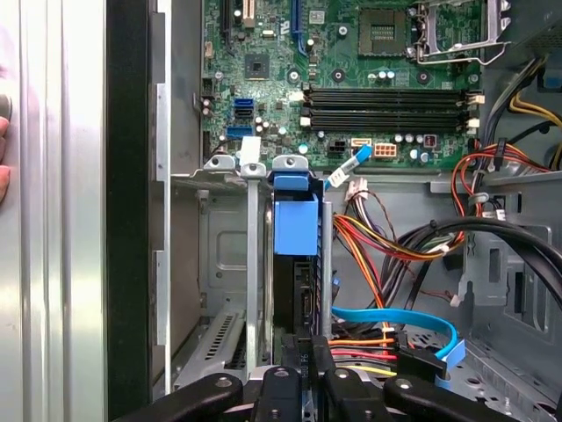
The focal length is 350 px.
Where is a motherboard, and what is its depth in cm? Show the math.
Location: (319, 78)
Edges: (202, 85), (479, 85)
Apparent span = 479 - 202 = 277 px
Actual span ≈ 24.3 cm
Distance = focal length * actual span / apparent span = 350 * 24.3 / 277 = 30.7 cm
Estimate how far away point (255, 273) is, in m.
0.172
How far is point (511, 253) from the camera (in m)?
0.315
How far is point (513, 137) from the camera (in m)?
0.312
